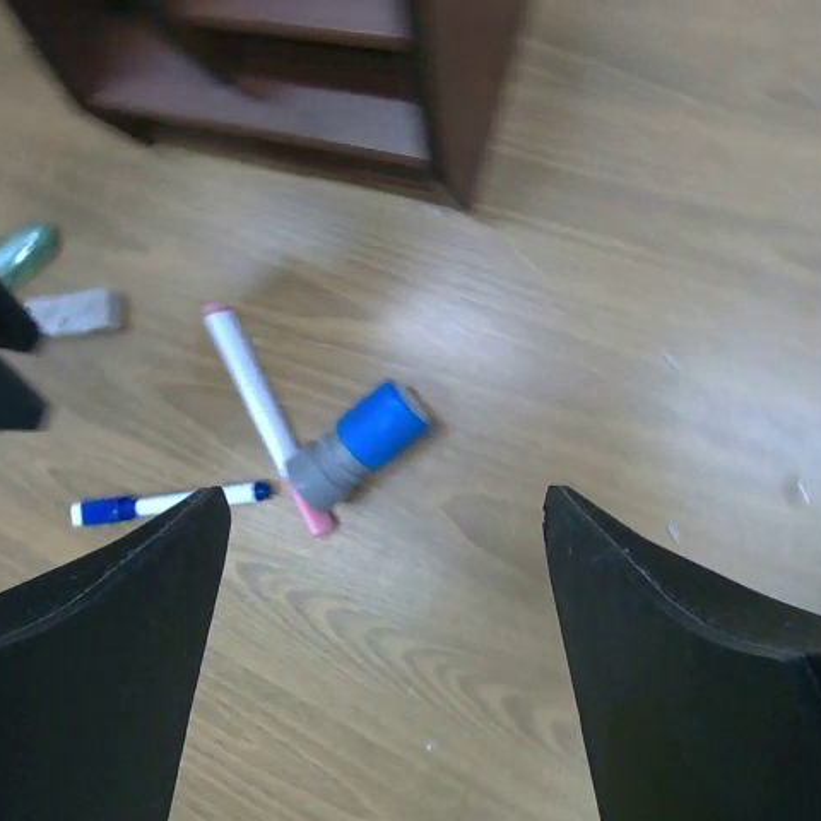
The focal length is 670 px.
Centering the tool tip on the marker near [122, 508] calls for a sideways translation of 0.138 m to the left.
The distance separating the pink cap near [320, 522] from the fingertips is 0.160 m.
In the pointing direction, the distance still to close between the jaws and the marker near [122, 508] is 0.100 m.
